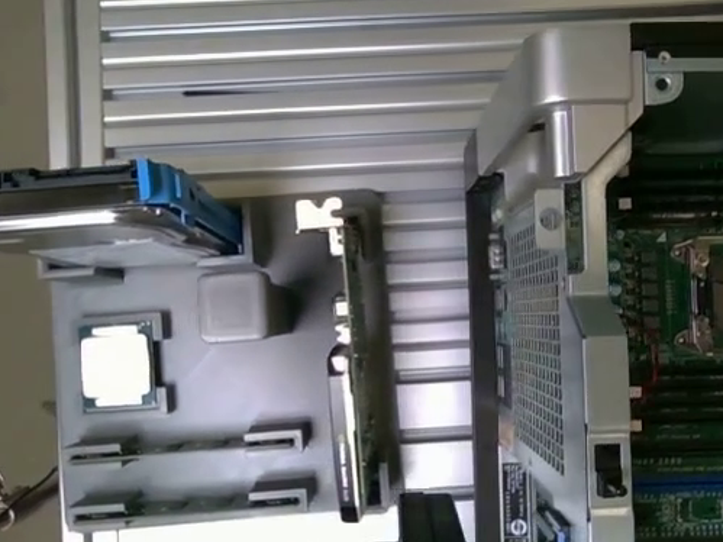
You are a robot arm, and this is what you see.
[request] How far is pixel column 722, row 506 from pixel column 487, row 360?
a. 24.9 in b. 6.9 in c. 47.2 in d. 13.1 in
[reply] b.
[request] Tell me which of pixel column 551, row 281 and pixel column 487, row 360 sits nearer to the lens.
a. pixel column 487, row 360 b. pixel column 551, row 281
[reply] b.
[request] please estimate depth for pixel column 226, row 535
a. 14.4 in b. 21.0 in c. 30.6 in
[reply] a.
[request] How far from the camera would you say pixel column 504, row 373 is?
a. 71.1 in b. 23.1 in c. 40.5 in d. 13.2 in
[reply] d.
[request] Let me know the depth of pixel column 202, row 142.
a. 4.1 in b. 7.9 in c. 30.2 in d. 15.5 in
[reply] d.
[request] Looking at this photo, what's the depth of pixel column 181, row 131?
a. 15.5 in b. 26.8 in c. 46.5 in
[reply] a.
